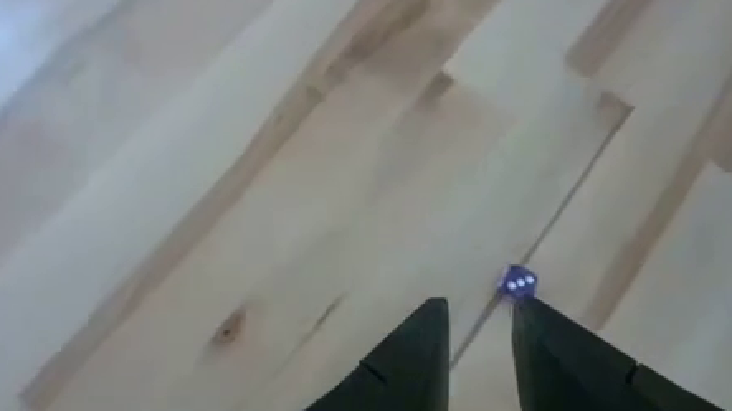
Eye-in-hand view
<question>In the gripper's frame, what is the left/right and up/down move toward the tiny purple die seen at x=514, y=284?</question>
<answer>The sideways and vertical offset from the gripper's axis to the tiny purple die seen at x=514, y=284 is 2.4 centimeters right and 5.1 centimeters down.</answer>
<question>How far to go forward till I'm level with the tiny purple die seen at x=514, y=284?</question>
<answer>The tiny purple die seen at x=514, y=284 lies ahead of the gripper tips, along the gripper axis, by 11.6 centimeters.</answer>
